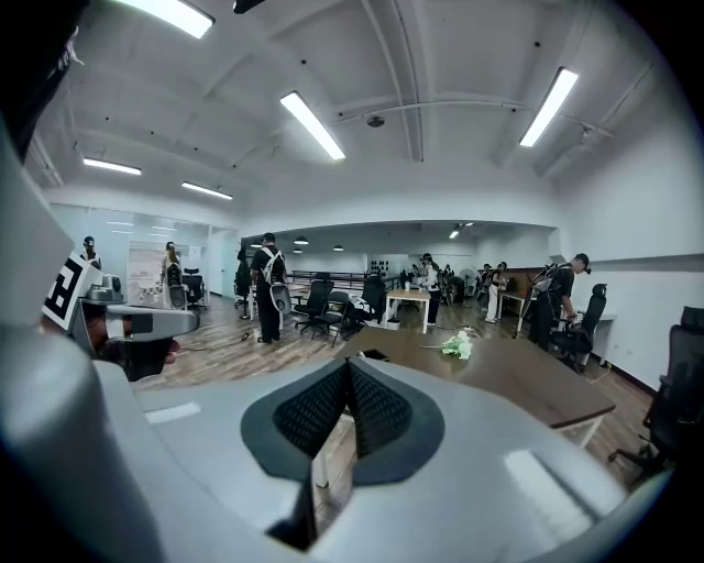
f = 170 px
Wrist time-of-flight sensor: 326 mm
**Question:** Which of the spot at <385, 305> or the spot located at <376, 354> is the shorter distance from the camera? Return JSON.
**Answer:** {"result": "spot located at <376, 354>"}

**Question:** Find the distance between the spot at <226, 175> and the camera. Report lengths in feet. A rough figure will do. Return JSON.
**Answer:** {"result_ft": 11}

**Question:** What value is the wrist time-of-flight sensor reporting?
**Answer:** The wrist time-of-flight sensor is reporting 326 mm.

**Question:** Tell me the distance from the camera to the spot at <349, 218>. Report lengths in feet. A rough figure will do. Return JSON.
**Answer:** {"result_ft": 11}

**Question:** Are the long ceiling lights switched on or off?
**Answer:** Switched on

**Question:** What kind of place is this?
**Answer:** A large indoor office or workshop space

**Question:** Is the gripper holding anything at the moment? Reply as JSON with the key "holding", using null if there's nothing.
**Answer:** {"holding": null}

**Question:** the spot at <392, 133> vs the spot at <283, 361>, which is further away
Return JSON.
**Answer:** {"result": "spot at <392, 133>"}

